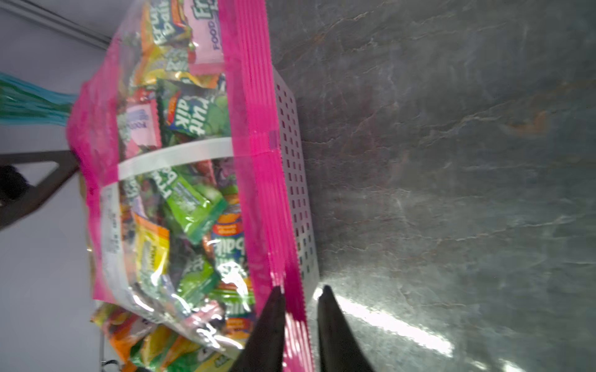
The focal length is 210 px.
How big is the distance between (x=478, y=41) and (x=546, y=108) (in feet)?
0.19

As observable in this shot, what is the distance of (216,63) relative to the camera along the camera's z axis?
11.1cm

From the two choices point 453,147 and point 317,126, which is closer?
point 453,147

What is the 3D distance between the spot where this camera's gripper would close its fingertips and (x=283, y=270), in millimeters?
17

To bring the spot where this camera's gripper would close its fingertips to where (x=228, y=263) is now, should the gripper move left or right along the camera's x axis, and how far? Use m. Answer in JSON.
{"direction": "left", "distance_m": 0.040}

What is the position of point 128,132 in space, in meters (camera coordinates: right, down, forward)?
(-0.109, -0.029, 0.134)

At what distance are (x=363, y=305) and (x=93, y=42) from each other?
2.771ft

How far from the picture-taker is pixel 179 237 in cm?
12.5

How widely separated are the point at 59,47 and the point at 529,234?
89.8cm

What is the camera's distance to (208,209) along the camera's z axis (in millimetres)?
116

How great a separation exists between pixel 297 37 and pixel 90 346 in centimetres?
90.8

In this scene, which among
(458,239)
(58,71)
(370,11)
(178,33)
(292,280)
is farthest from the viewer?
(58,71)

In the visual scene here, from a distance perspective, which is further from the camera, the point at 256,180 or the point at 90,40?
the point at 90,40

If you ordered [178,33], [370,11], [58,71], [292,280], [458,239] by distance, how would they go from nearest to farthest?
1. [292,280]
2. [178,33]
3. [458,239]
4. [370,11]
5. [58,71]

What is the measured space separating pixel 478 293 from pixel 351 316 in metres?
0.10

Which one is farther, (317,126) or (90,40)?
(90,40)

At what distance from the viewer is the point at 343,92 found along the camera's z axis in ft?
0.64

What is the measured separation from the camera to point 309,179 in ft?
0.70

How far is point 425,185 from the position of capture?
158mm

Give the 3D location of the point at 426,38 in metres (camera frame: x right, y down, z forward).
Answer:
(0.097, -0.101, 0.158)

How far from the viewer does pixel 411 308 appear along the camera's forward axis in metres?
0.16

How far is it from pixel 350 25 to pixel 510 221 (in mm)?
188

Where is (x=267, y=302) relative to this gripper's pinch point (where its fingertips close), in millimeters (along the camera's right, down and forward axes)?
(-13, -7, -15)

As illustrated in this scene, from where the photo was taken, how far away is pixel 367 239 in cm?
18.2

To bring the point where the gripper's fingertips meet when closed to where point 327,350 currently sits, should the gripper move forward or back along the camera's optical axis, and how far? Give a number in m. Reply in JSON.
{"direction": "back", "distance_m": 0.032}

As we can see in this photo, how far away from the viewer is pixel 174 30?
0.382 feet

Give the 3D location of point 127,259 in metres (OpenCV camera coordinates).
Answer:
(-0.126, 0.054, 0.153)
